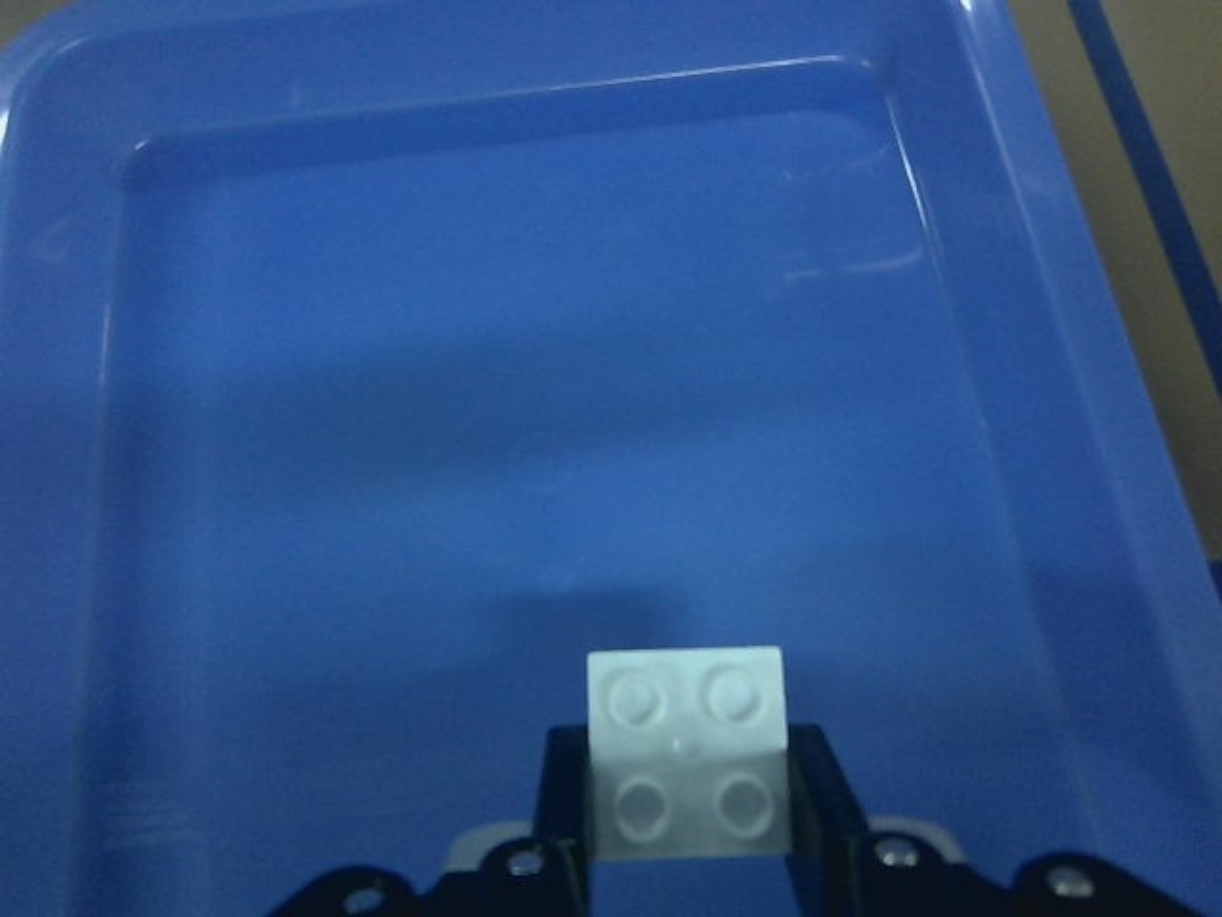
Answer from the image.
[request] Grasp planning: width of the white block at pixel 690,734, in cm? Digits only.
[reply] 3.1
